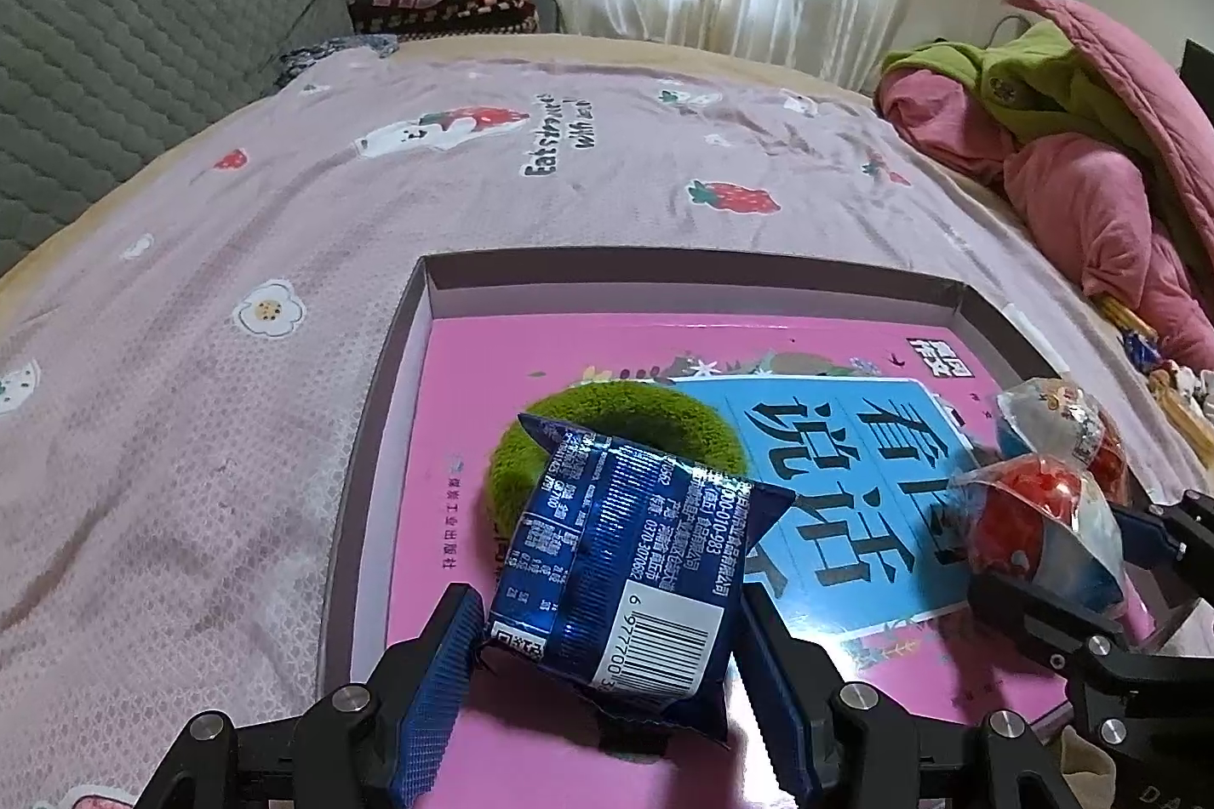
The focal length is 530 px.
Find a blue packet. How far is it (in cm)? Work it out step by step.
Location: (628, 565)
Edge pixels: (588, 691), (657, 452)
Apparent size = √((657 - 588)² + (691 - 452)²) = 249 px
Real size ≈ 5.1 cm
Depth = focal length · real size / apparent size = 530 · 5.1 / 249 = 10.9 cm
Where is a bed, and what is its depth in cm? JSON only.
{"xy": [194, 352], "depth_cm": 17.9}
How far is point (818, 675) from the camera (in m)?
0.08
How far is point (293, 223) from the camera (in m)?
0.26
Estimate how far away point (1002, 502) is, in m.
0.13
